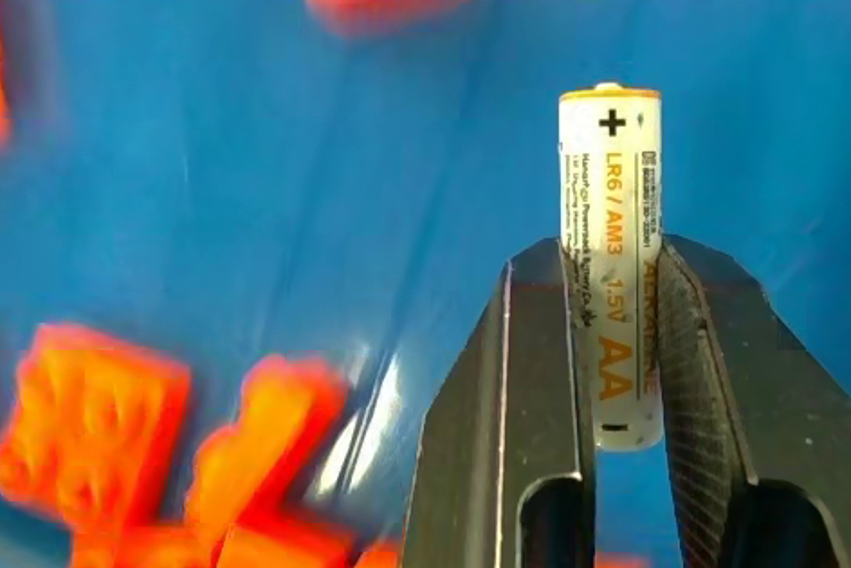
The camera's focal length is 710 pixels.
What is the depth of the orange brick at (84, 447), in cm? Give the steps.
Real span ≈ 3.7 cm
Edges: (62, 520), (118, 341)
Span in the image = √((118 - 62)² + (520 - 341)²) = 188 px
Depth = focal length · real span / span in the image = 710 · 3.7 / 188 = 14.0 cm
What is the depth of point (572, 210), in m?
0.10
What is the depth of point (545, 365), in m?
0.07
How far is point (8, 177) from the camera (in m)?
0.17
